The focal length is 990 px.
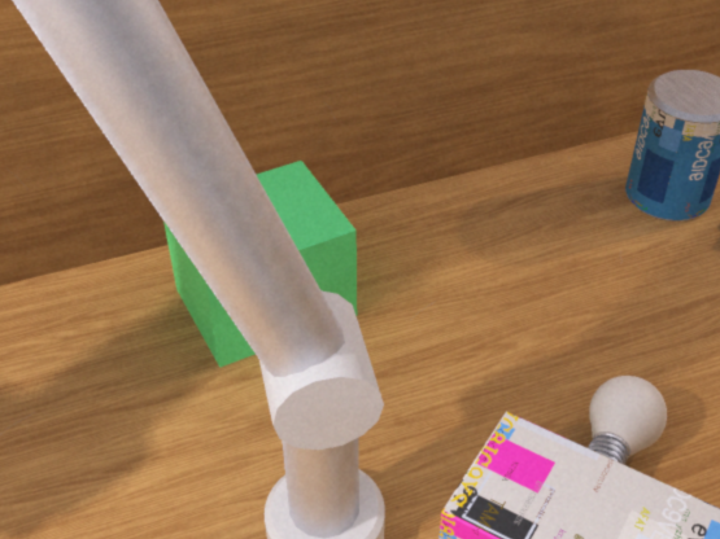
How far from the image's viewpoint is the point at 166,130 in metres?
0.37

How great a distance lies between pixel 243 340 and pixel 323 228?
10.1 cm

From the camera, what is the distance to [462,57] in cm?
114.5

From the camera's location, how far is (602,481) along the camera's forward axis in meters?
0.41

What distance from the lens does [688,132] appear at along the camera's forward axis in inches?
30.67

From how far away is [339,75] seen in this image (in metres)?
1.10

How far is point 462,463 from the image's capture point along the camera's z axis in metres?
0.67

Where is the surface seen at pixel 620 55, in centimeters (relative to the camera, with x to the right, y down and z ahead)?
(32.6, -26.9, 123.1)

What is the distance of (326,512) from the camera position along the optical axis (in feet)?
1.86

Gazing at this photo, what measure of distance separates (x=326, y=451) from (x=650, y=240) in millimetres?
418

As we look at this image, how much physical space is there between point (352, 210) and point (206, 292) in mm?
216

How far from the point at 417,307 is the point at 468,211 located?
12.6 cm

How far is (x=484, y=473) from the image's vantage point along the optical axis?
0.41 m

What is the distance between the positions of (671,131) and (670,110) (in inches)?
0.68

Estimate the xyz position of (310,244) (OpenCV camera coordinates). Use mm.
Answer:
(-35, -18, 694)

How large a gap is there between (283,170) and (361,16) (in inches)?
14.46

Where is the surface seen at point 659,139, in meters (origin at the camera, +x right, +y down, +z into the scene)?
(0.243, -0.106, 0.798)

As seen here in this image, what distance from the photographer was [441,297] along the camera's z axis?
30.75 inches
